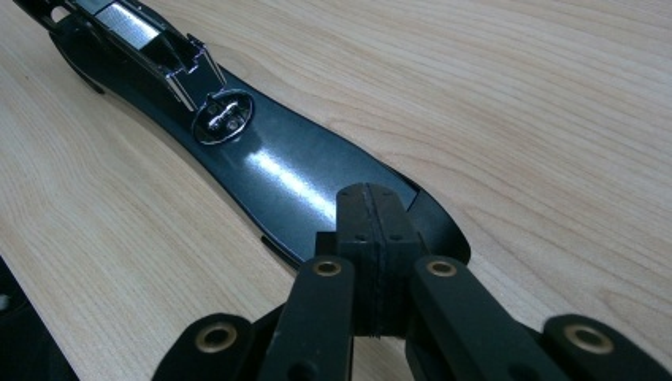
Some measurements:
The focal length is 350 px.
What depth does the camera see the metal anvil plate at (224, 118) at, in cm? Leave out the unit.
14.1

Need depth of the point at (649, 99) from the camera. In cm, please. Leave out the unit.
13.9

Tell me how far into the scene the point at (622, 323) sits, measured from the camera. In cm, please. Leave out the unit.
10.6

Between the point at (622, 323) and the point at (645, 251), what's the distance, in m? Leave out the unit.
0.027

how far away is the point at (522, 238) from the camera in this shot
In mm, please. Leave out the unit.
121

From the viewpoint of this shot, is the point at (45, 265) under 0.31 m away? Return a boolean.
True

